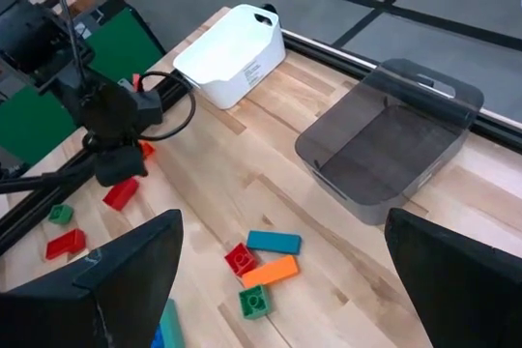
> I'm about to grab the small green cube at x=255, y=303. How wide is it, in m?
0.036
> Depth to the small green cube at x=255, y=303, please. [m]
0.387
> Q: distance between the blue block at x=275, y=242 and the small green cube at x=255, y=303, in m?
0.080
